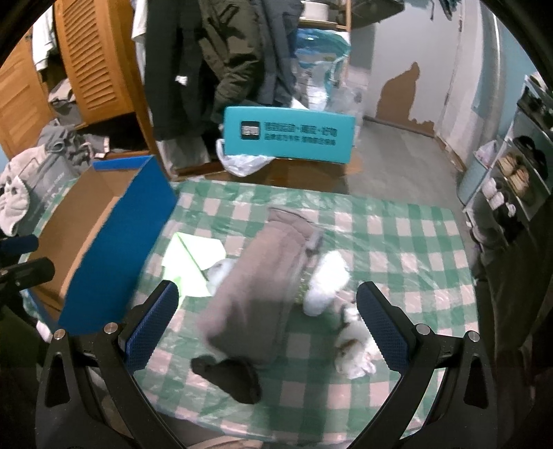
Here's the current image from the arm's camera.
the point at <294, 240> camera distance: 27 centimetres.
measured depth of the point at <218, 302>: 23 centimetres.
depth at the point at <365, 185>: 94 centimetres.
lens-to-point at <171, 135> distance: 60 centimetres.
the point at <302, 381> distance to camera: 21 centimetres.
